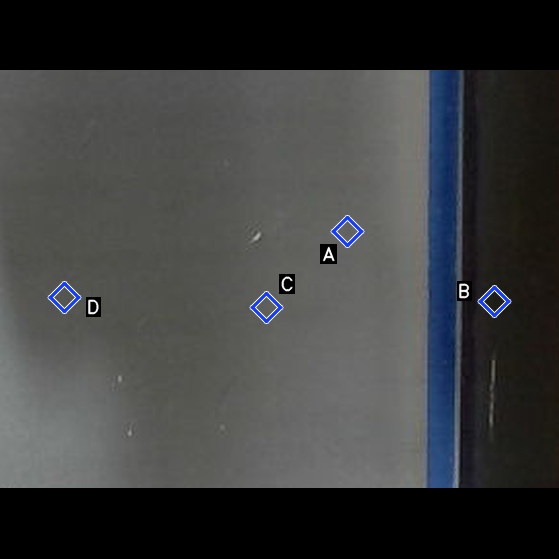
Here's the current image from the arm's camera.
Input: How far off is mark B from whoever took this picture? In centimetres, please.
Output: 25.7 cm
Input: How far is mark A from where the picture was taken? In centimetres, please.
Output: 27.3 cm
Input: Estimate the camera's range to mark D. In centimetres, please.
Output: 25.8 cm
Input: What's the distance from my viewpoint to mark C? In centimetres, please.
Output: 27.0 cm
